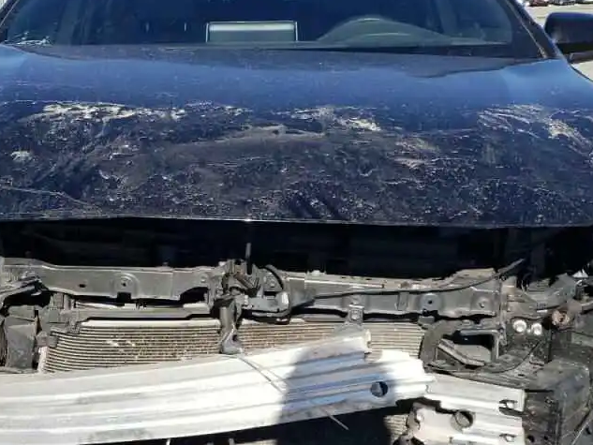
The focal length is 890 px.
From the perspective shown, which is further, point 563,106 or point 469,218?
point 563,106

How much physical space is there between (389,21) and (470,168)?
1.27 metres

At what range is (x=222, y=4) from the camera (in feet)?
10.6

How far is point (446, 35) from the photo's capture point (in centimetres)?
308

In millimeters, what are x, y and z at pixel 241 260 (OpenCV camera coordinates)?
(-131, 91, 2098)

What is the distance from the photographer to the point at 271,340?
211 centimetres

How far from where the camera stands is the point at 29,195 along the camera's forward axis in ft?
6.24

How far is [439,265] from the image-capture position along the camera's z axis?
2.15 meters

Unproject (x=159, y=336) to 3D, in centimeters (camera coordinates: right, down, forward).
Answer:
(-33, 28, 215)

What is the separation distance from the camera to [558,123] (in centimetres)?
221

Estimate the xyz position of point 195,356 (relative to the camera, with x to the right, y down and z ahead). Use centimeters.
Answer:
(-24, 32, 211)

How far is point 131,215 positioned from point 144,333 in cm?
41

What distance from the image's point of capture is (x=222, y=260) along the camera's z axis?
2128 mm

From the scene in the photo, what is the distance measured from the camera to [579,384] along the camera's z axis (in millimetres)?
2028

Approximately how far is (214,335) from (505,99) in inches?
37.8

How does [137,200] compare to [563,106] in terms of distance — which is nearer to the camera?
[137,200]

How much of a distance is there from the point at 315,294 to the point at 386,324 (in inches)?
7.7

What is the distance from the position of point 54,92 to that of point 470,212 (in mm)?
1120

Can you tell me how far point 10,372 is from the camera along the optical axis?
2074 millimetres

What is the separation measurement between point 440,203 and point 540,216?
206mm

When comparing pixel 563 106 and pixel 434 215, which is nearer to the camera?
pixel 434 215
